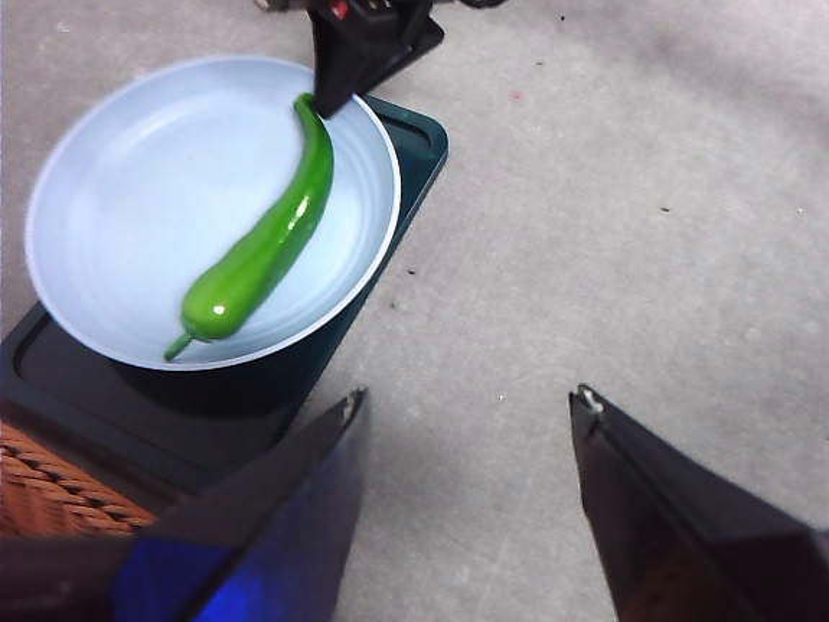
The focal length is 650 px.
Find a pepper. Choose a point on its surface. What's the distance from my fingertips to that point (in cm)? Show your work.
Where the fingertips would meet: pixel (472, 408), depth: about 13.3 cm
Pepper: pixel (235, 286), depth: about 33.2 cm
Forward = object depth - fingertip depth = 33.2 - 13.3 = 19.9 cm
Right of the fingertips: about -12.0 cm
Down from the fingertips: about -2.2 cm
Total distance = sqrt(forward^2 + right^2 + down^2) = sqrt(19.9^2 + (-12.0)^2 + (-2.2)^2) = 23.3 cm
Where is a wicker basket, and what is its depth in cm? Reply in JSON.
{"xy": [49, 498], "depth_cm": 27.6}
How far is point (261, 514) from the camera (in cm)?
8.3
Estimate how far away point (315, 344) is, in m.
0.36
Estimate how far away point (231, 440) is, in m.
0.34
